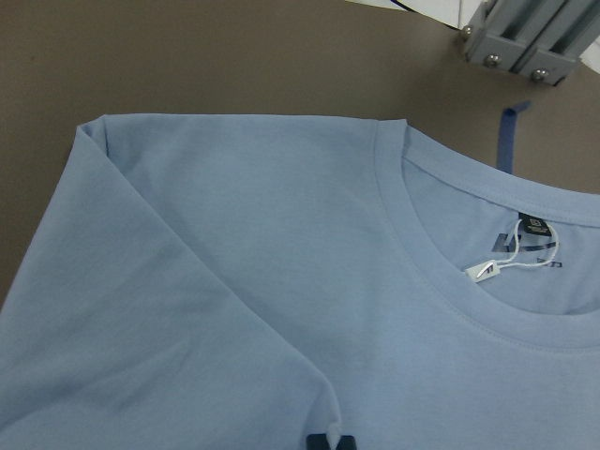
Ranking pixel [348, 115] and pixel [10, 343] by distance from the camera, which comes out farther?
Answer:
pixel [348, 115]
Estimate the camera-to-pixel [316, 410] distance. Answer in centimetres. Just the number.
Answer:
18.3
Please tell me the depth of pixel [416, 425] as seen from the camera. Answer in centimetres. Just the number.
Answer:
19.0
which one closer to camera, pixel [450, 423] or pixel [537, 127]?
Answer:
pixel [450, 423]
